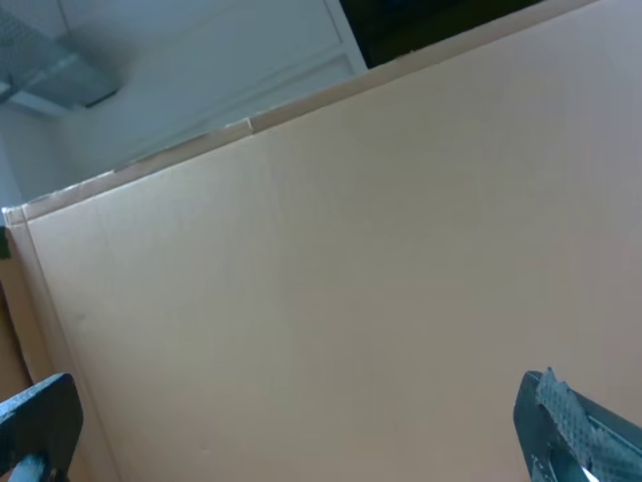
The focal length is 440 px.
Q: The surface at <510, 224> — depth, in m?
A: 0.767 m
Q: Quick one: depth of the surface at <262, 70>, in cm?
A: 257.8 cm
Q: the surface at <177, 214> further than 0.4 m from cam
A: yep
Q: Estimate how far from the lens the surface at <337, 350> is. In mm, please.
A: 786 mm
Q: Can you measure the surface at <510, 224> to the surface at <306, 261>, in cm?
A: 36.1 cm
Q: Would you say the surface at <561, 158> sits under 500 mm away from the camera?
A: nope
